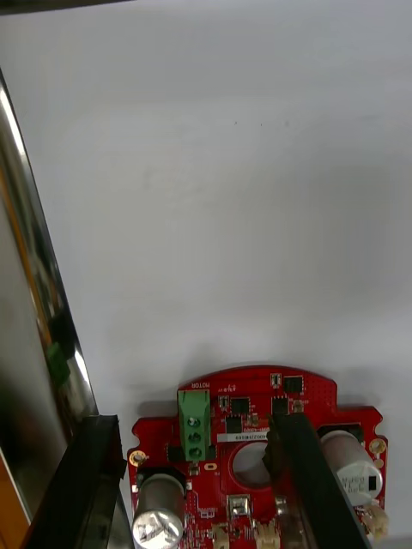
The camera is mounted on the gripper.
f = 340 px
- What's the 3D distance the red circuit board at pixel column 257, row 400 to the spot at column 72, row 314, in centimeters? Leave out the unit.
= 6.7
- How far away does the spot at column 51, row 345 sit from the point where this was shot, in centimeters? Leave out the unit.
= 10.0
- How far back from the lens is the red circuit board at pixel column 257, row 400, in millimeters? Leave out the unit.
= 113
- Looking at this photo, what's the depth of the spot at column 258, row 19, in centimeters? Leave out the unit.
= 8.2
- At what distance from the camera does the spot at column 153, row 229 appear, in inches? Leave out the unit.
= 3.8
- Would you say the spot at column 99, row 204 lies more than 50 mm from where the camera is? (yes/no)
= yes
